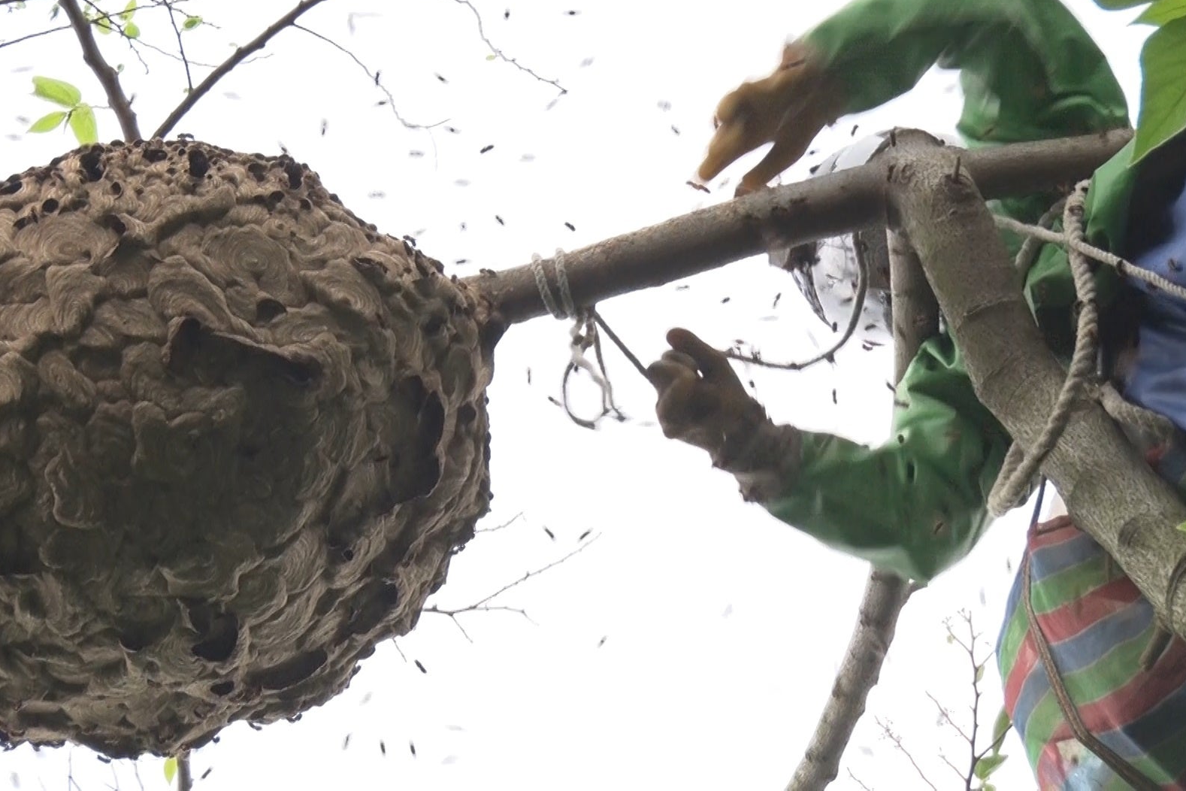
- lens-to-yellow glove near (773,119) distance: 6.1 feet.
- lens-to-spot at pixel (28,289) distance: 5.2 feet.
- lens-to-tree branch near (779,222) distance: 5.6 feet.
- lens-to-brown glove near (720,416) distance: 5.9 feet.
- lens-to-spot at pixel (19,363) distance: 5.1 feet.
- lens-to-green jacket sleeve near (903,477) distance: 6.2 feet.
- est. distance the tree branch near (779,222) to the brown glove near (720,416): 0.7 feet.
- the spot at pixel (984,253) range from camera: 5.2 feet.
